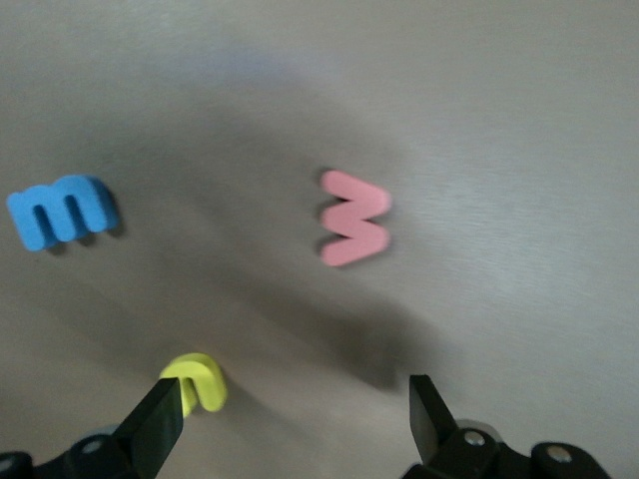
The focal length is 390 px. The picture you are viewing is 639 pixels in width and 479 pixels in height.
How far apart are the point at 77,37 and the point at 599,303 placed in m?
0.228

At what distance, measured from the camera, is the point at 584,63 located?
0.139 m

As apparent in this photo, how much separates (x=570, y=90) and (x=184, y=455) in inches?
8.57

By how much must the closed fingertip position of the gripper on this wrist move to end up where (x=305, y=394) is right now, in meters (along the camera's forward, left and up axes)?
(0.001, -0.004, -0.006)

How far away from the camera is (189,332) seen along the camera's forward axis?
0.163 metres

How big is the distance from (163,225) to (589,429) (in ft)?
0.645

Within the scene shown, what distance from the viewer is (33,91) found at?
0.491 feet

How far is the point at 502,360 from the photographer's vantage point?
0.158m

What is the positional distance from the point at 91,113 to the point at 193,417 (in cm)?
13.4

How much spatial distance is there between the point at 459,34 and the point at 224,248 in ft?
0.394

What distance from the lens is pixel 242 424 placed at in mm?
168

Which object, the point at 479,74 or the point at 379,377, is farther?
the point at 379,377

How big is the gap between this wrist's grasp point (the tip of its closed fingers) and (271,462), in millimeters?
41

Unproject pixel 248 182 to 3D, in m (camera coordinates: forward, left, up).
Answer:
(0.151, 0.029, 0.023)

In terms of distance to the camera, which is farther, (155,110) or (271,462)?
(271,462)

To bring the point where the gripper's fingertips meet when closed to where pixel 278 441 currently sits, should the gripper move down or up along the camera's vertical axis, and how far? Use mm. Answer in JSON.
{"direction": "down", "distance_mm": 28}

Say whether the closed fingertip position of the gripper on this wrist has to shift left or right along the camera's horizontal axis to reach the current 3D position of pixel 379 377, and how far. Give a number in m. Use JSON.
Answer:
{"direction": "right", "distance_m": 0.035}

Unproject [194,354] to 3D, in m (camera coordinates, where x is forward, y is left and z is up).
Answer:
(0.163, 0.054, -0.048)

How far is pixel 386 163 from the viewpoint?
0.148 meters

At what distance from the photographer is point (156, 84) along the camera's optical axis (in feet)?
0.482

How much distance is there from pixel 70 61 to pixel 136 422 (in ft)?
0.441

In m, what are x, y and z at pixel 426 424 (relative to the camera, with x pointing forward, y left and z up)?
(0.123, -0.034, -0.059)

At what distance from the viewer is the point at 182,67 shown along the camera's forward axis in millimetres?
146

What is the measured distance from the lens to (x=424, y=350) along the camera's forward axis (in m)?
0.159

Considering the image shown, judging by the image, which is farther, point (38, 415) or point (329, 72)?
point (38, 415)
